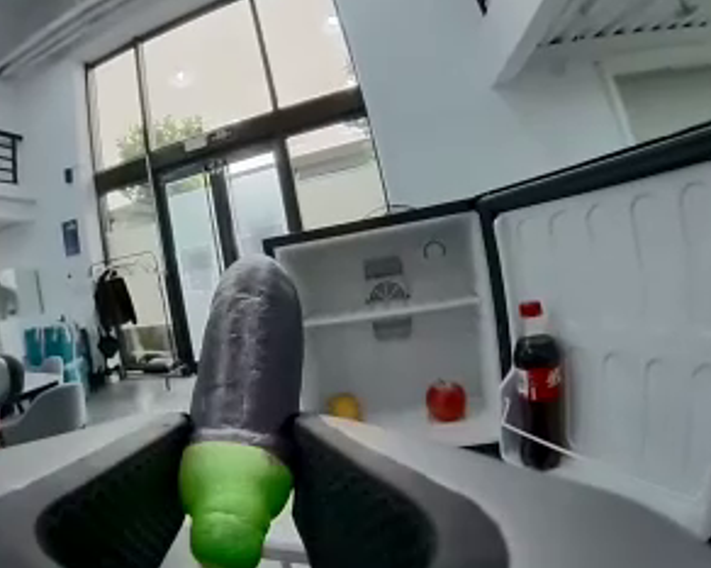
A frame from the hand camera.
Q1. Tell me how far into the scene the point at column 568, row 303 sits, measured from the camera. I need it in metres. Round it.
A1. Roughly 0.50 m

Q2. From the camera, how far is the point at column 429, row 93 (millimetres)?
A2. Roughly 3191 mm

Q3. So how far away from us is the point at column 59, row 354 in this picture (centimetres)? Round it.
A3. Roughly 302 cm

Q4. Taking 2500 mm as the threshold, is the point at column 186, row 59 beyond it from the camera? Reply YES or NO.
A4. YES

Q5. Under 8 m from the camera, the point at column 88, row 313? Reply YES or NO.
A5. YES

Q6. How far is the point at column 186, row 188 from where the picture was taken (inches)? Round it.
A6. Roughly 148 in

